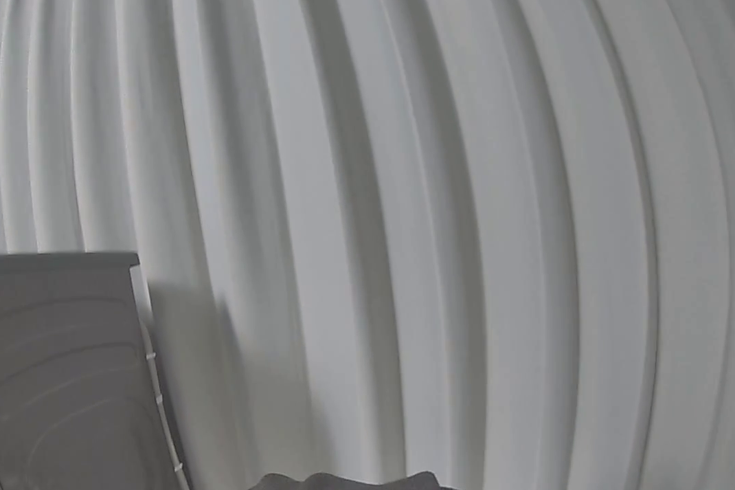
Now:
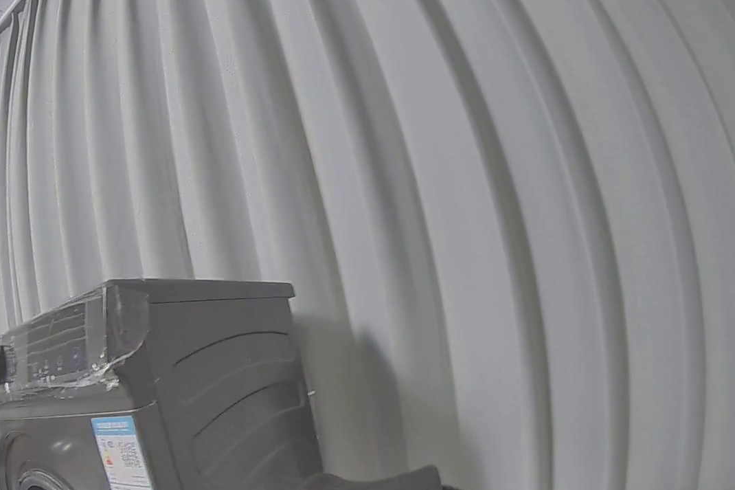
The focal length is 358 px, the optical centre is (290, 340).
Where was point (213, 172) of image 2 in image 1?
[96, 142]
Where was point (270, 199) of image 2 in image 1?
[137, 170]
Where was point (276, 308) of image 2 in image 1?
[110, 276]
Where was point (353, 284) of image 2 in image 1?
[210, 253]
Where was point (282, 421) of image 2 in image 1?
[105, 380]
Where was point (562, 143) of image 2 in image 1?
[419, 114]
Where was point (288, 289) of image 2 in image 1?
[132, 259]
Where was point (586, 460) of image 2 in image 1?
[432, 440]
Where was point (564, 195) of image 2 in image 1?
[417, 169]
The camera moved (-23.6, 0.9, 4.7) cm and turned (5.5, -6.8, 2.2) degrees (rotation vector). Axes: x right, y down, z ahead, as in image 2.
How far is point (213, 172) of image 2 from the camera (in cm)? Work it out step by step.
Same point in image 1: (96, 142)
Lens distortion: too large to triangulate
Depth ≈ 87.1 cm
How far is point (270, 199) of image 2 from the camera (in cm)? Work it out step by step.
Same point in image 1: (137, 170)
Lens distortion: too large to triangulate
Depth ≈ 78.4 cm
